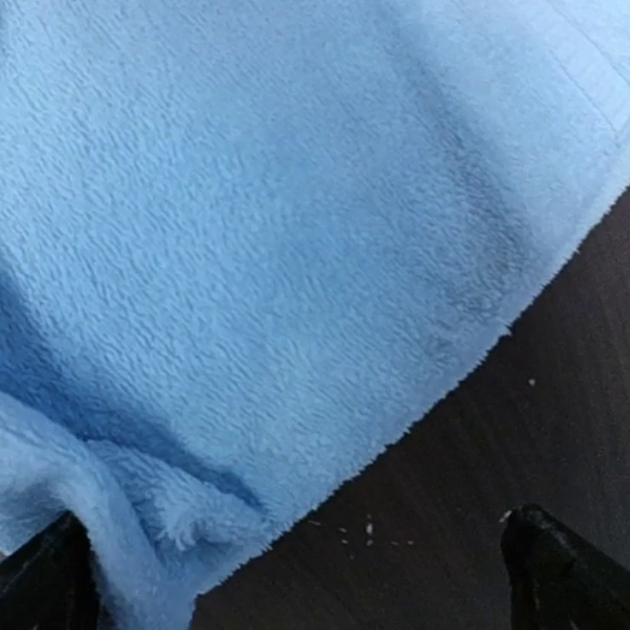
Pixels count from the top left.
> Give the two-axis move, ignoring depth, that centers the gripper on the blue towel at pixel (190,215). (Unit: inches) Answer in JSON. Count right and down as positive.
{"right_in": -1.0, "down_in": -2.3}
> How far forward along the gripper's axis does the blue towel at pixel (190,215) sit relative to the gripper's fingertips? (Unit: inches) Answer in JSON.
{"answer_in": 1.6}
